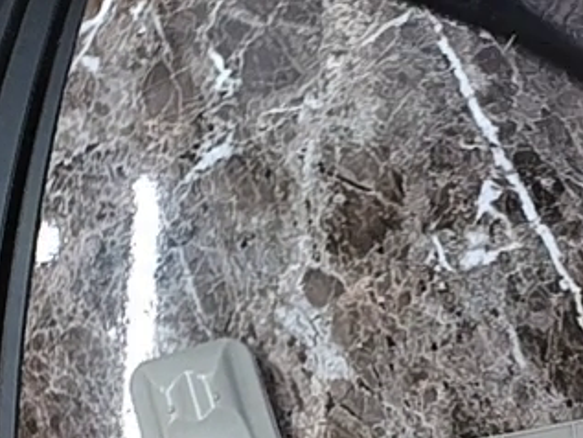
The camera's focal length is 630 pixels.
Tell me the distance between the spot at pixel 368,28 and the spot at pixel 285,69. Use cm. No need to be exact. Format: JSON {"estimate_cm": 5}
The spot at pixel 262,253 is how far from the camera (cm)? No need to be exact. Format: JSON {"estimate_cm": 26}
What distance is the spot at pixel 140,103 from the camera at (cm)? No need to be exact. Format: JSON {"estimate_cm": 30}
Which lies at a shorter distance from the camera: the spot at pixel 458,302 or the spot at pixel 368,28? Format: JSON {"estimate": "spot at pixel 458,302"}
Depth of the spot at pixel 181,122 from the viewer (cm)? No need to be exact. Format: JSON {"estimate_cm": 29}
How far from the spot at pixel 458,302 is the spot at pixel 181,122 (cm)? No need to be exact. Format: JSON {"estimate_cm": 15}
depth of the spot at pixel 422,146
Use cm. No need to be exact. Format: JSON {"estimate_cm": 28}
